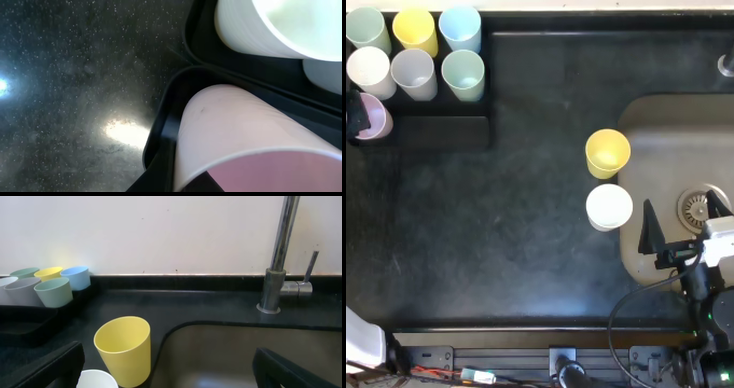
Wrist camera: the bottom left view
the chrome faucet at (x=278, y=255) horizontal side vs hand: Right
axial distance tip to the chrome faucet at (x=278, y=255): 26.9 cm
